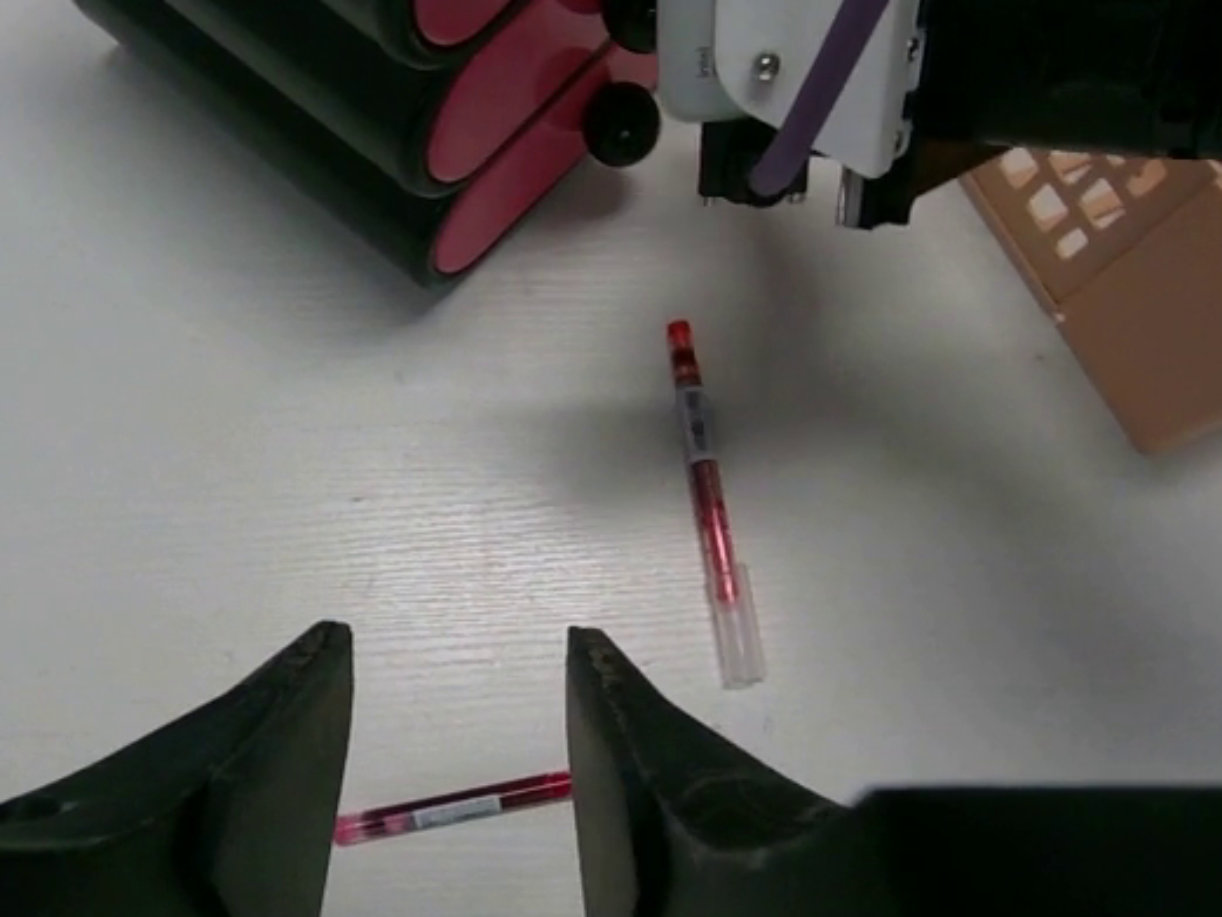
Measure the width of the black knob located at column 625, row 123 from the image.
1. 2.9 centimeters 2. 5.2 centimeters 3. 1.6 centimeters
1. 2.9 centimeters
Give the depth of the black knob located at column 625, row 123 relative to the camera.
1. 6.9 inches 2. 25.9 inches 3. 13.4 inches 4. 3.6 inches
3. 13.4 inches
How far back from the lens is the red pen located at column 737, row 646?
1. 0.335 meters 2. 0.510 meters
1. 0.335 meters
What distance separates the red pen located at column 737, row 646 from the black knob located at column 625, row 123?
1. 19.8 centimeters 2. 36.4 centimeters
1. 19.8 centimeters
